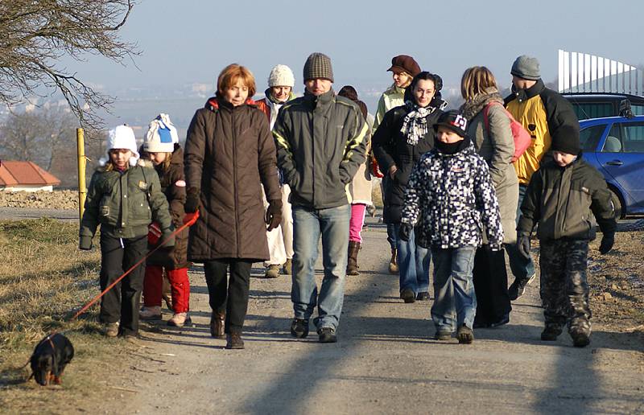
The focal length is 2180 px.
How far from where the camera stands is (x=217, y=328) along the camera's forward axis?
50.9 ft

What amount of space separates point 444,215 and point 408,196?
407 mm

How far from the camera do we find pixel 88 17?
33219mm

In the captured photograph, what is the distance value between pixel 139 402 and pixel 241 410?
645 mm

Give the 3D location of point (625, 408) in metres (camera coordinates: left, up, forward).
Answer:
(-1.59, -1.05, 11.37)

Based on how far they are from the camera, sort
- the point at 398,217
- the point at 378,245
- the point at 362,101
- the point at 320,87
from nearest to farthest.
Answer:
1. the point at 320,87
2. the point at 398,217
3. the point at 362,101
4. the point at 378,245

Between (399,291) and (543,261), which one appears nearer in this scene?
(543,261)

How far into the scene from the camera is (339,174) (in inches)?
605

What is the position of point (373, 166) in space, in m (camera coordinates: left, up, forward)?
(-0.53, 0.42, 22.52)

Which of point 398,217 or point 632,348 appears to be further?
point 398,217

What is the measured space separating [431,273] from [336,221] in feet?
27.0

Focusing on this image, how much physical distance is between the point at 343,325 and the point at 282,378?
382 cm

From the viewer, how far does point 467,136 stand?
15094 mm

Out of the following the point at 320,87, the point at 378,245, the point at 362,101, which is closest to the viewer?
the point at 320,87

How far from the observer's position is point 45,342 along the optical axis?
11852mm

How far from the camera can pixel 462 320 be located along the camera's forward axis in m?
15.0

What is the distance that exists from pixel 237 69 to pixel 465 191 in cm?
177

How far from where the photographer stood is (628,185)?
3206 cm

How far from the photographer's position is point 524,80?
17.4 m

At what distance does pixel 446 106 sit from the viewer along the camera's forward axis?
18297 mm

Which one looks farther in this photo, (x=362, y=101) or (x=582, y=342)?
(x=362, y=101)

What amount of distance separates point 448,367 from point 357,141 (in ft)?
8.56

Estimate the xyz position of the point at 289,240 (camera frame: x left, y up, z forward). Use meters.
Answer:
(0.33, -0.33, 21.98)
